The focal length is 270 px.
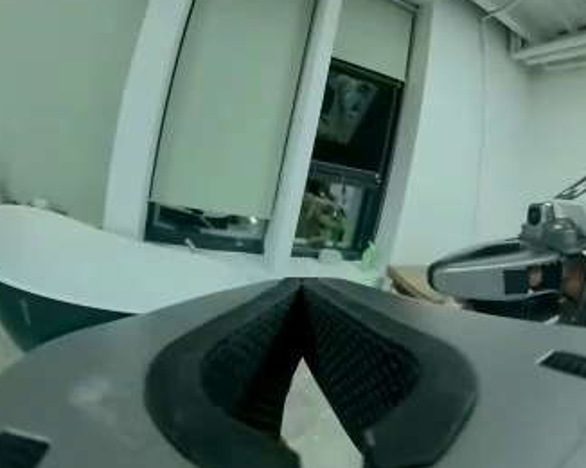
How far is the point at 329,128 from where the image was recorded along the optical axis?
1.808m

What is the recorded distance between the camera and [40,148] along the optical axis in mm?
1252

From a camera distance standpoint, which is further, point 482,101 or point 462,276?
point 482,101

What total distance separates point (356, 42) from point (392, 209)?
4.136ft

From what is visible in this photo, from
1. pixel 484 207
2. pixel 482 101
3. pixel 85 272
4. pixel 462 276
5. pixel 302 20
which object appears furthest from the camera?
pixel 484 207

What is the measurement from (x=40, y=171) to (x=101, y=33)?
93.6cm

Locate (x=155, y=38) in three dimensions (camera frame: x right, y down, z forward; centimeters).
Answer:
(-76.3, -99.4, 110.5)

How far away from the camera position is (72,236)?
1.224 metres

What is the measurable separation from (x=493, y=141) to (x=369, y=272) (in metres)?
1.561

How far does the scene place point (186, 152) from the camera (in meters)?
1.526

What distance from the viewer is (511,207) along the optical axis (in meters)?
2.274

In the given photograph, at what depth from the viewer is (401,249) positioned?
198.2cm

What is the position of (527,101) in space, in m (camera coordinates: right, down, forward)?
(2.378, -1.132, 1.985)

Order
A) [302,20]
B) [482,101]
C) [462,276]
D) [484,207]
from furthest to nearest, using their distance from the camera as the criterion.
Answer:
[484,207] > [482,101] > [302,20] > [462,276]

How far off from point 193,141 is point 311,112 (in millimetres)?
743

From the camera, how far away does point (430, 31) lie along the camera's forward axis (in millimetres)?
1479

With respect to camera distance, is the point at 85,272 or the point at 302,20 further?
the point at 302,20

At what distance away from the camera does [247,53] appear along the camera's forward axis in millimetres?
1400

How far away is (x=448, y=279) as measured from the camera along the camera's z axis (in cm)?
21.3

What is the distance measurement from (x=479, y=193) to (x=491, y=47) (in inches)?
51.56

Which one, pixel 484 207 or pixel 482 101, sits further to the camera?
pixel 484 207

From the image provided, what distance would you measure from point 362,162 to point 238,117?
99.3cm

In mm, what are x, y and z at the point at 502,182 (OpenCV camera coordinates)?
(1929, -351, 2135)
